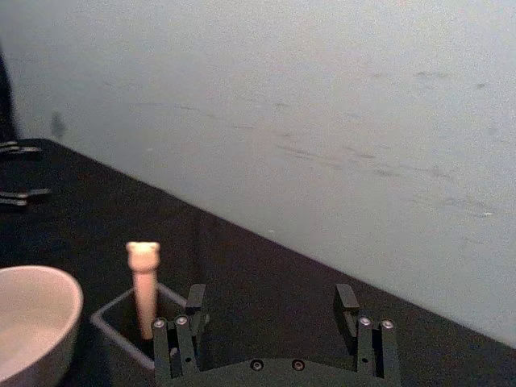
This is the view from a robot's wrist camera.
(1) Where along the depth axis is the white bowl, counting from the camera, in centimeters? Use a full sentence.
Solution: Looking through the camera, the white bowl is about 32.8cm away.
